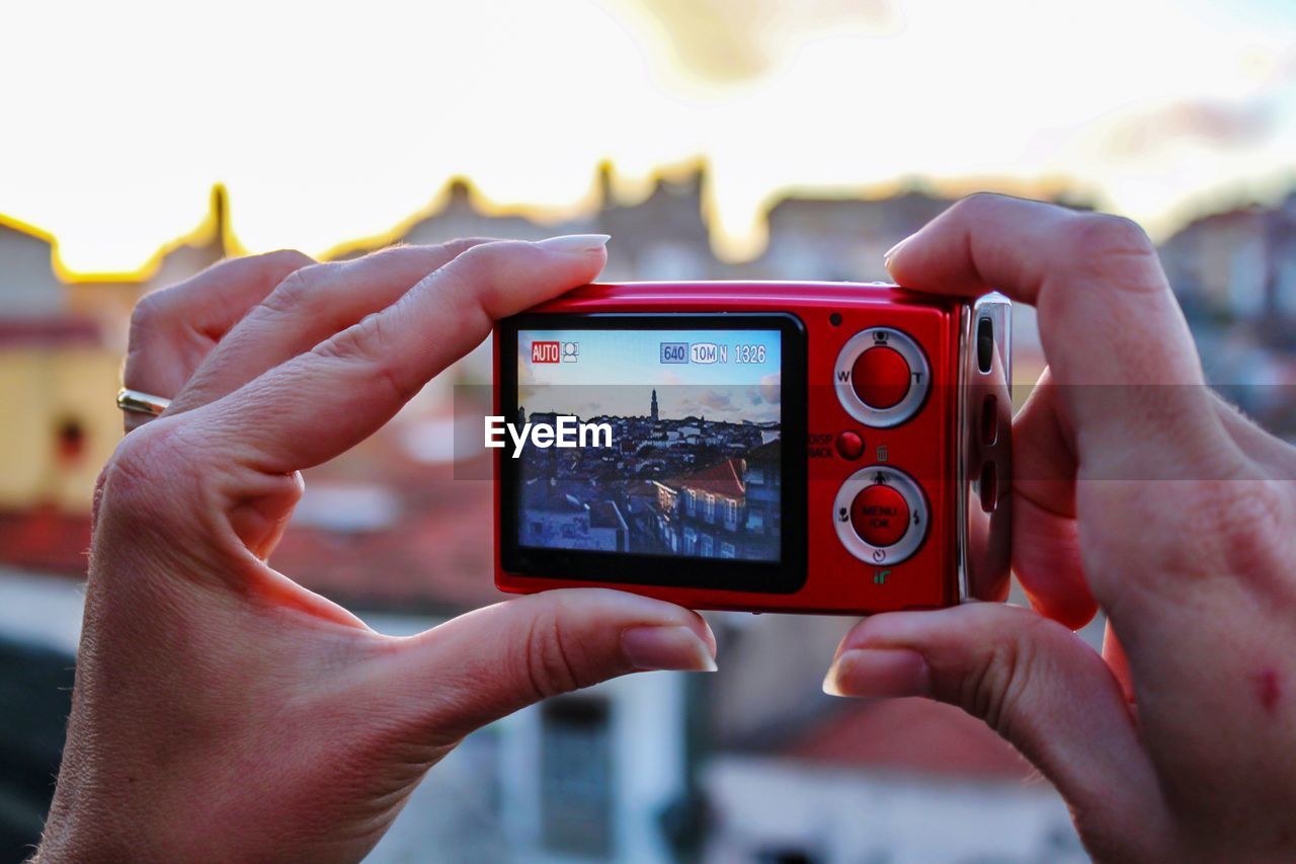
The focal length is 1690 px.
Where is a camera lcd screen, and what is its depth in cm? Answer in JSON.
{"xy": [656, 449], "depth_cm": 30.7}
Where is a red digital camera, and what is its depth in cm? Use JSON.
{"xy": [754, 445], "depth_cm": 30.3}
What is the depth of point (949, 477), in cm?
29.7
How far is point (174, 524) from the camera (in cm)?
29.6
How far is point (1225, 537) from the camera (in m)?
0.264
